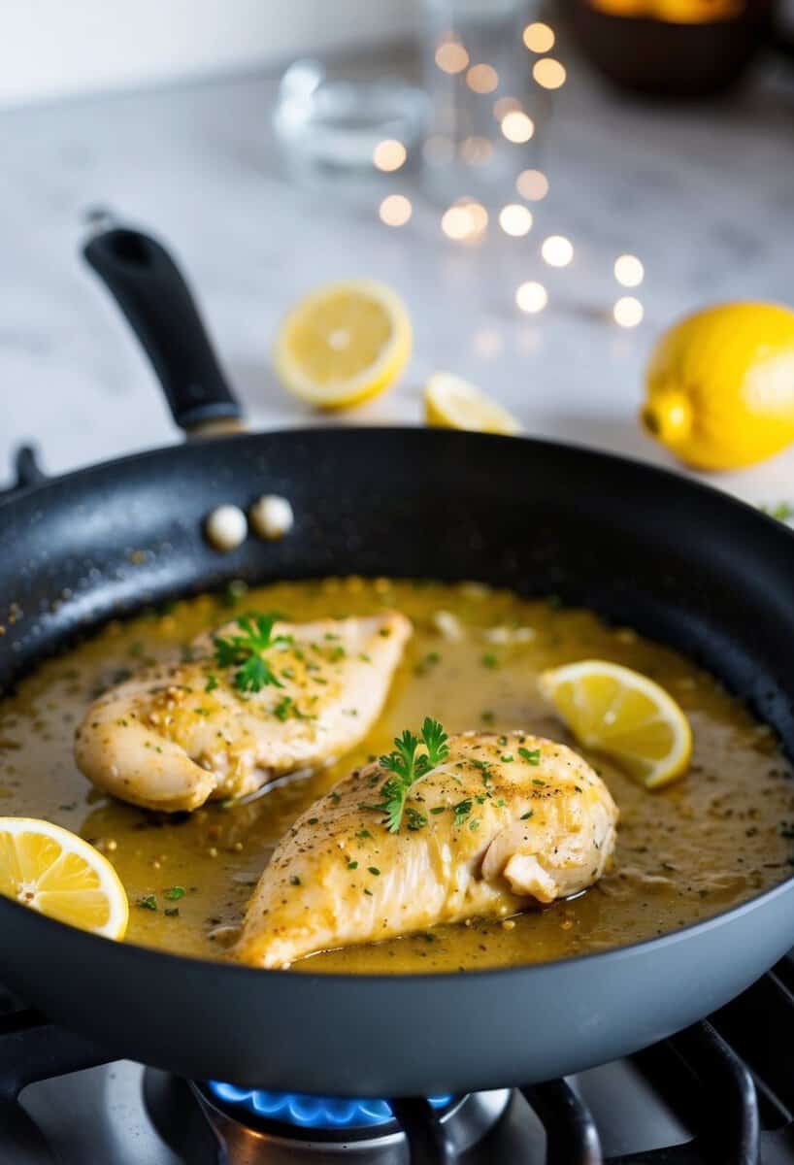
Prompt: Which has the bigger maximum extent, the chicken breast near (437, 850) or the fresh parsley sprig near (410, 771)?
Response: chicken breast

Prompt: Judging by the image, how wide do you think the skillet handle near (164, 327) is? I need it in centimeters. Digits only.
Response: 3

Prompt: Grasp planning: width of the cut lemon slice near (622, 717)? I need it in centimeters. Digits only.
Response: 4

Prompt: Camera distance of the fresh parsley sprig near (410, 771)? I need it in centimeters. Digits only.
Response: 84

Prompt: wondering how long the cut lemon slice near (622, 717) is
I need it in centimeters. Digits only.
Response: 7

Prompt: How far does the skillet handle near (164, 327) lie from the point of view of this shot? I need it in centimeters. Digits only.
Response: 109

